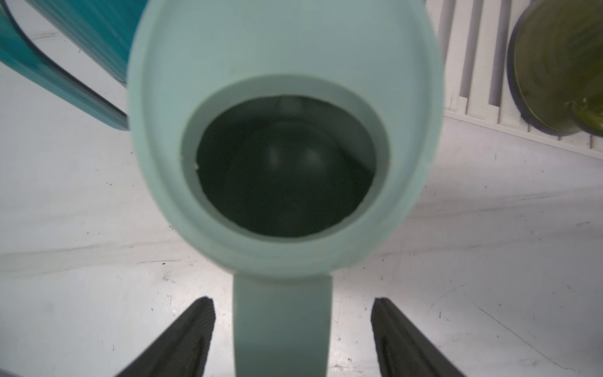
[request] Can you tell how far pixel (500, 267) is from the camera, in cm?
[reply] 20.8 cm
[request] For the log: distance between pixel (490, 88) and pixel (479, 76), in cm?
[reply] 1.9 cm
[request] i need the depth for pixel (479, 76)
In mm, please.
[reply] 229 mm
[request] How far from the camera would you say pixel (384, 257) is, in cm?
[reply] 21.0 cm
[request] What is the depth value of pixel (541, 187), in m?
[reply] 0.223 m
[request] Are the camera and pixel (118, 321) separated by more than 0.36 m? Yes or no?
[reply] no
